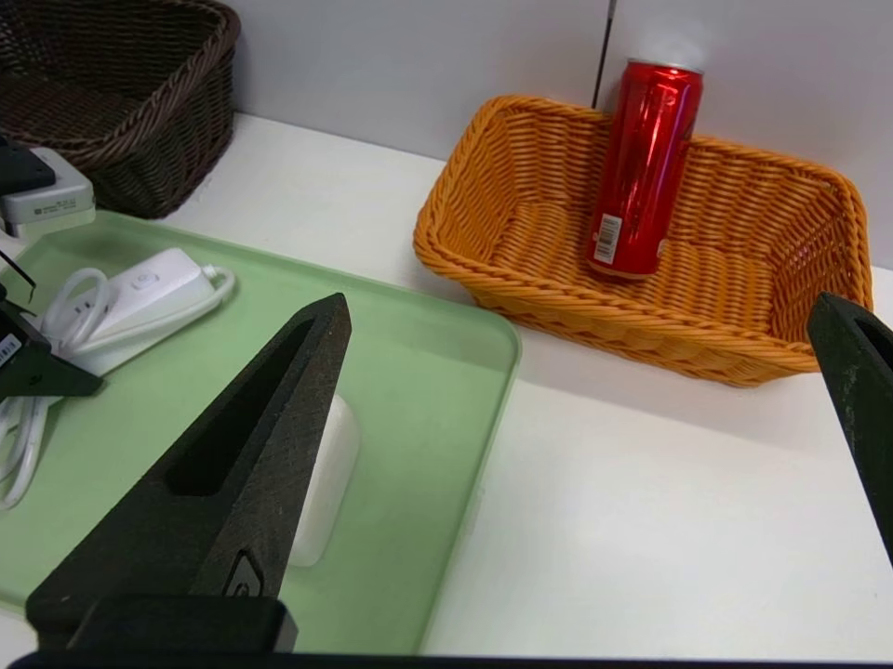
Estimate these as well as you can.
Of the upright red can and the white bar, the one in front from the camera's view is the white bar.
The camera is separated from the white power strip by 41.2 cm.
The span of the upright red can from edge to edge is 5.6 cm.
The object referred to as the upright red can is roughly 14.8 cm long.
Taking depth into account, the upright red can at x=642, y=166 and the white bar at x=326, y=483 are 29.2 cm apart.
